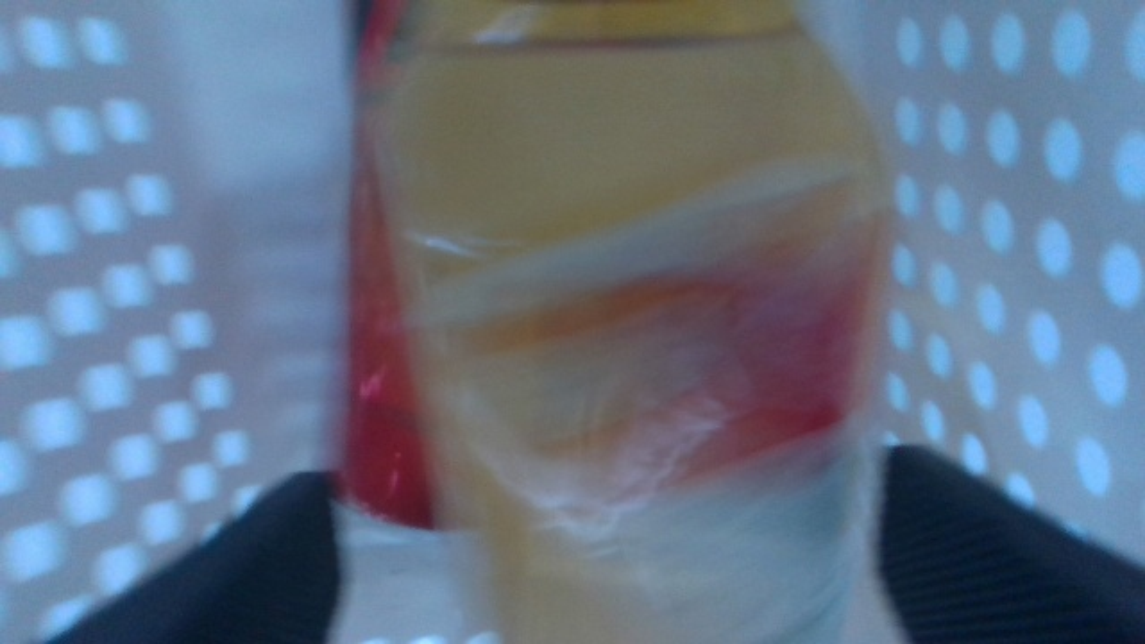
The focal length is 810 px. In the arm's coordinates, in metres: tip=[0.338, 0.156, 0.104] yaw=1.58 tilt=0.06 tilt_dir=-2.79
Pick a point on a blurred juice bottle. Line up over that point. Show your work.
Blurred juice bottle: at (625, 306)
Going straight down, the gripper lands at: (596, 297)
Error right in the picture: about 0.008 m
Error up in the picture: about -0.004 m
Picture right, in the arm's axes = (cos(yaw), sin(yaw)) = (cos(1.58), sin(1.58)) = (-0.009, 1.000)
Picture up, in the arm's axes = (-sin(yaw), cos(yaw)) = (-1.000, -0.009)
Move = error right * picture right + error up * picture up = 0.008 * (-0.009, 1.000) + (-0.004) * (-1.000, -0.009) = (0.004, 0.008) m
Target = tip + move = (0.338, 0.156) + (0.004, 0.008) = (0.342, 0.164) m
Distance to move = sqrt(0.004^2 + 0.008^2) = 0.009 m
Lined up before moving (within 0.02 m)? 0.009 < 0.02, so yes
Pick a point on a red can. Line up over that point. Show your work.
Red can: at (387, 394)
Going straight down, the gripper lands at: (596, 297)
Error right in the picture: about -0.059 m
Error up in the picture: about -0.023 m
Picture right, in the arm's axes = (cos(yaw), sin(yaw)) = (cos(1.58), sin(1.58)) = (-0.009, 1.000)
Picture up, in the arm's axes = (-sin(yaw), cos(yaw)) = (-1.000, -0.009)
Move = error right * picture right + error up * picture up = -0.059 * (-0.009, 1.000) + (-0.023) * (-1.000, -0.009) = (0.024, -0.059) m
Target = tip + move = (0.338, 0.156) + (0.024, -0.059) = (0.362, 0.097) m
Distance to move = sqrt(0.024^2 + (-0.059)^2) = 0.064 m
Lined up before moving (within 0.02 m)? 0.064 >= 0.02, so no
